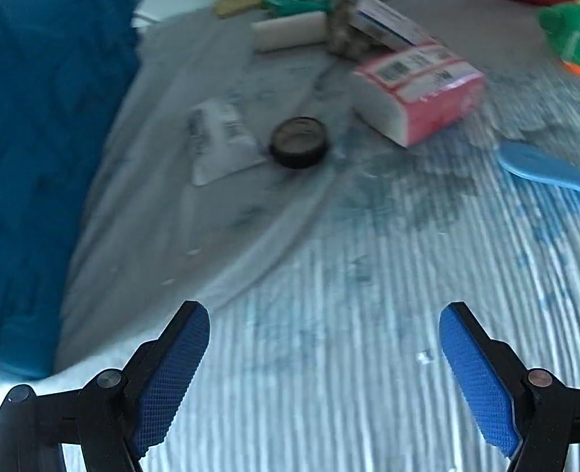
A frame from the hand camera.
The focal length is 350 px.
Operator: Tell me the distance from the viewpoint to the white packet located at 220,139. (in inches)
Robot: That's 13.4 in.
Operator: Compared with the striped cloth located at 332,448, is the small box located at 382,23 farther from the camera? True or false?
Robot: true
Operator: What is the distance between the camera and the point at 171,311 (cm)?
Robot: Roughly 27.3 cm from the viewpoint.
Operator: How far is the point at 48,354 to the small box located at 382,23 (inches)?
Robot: About 19.4 in, straight-line.
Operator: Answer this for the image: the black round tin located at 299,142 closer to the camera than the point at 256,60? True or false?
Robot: true
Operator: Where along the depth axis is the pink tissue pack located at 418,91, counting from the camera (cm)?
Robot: About 27.6 cm from the camera.
